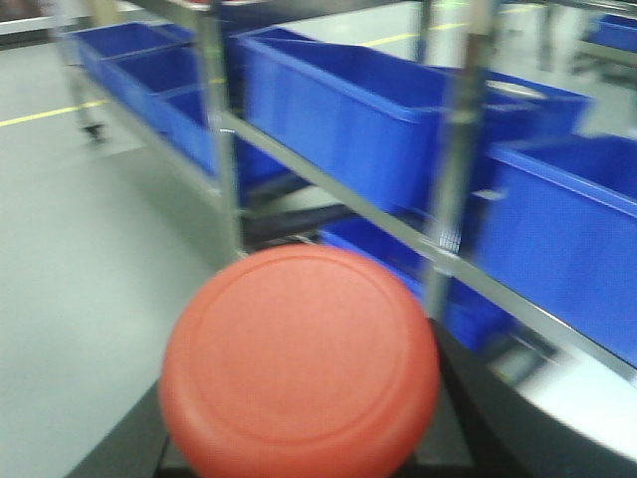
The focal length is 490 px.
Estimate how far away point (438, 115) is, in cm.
75.6
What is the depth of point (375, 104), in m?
0.749
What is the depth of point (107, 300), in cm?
161.6
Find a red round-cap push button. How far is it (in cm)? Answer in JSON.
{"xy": [299, 363], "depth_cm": 7.8}
